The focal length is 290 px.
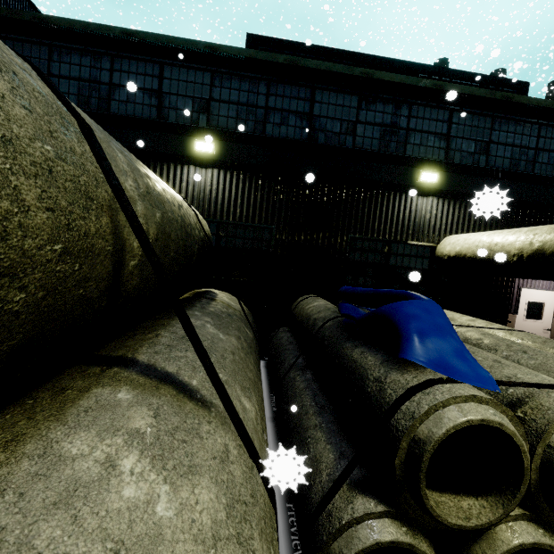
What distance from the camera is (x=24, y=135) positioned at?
97 centimetres

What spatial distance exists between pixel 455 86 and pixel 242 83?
5627mm

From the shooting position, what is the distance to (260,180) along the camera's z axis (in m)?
7.40

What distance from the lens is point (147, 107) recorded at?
7.14 metres

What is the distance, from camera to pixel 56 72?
689cm

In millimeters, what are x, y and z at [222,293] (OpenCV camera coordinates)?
(-1065, 330, 5560)

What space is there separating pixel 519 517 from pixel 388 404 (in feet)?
4.07

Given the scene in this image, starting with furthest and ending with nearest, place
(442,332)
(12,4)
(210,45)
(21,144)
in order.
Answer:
(12,4)
(210,45)
(442,332)
(21,144)

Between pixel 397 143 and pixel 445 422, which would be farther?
pixel 397 143

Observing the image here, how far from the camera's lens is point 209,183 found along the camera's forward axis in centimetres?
728

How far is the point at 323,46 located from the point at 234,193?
7283 mm

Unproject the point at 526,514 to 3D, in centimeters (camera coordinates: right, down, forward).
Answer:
(193, 184, 224)

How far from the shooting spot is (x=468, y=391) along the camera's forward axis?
2170 mm

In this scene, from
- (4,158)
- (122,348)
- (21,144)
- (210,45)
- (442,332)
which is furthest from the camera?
(210,45)

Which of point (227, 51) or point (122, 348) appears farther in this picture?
point (227, 51)

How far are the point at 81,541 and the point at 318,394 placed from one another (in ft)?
11.2

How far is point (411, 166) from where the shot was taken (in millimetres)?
7699

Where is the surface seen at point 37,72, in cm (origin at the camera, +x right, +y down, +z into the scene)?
(-118, -101, 139)

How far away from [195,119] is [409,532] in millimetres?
8418

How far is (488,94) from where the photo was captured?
767cm

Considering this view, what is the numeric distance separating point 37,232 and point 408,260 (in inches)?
332

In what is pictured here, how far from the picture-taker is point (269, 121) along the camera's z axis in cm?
745
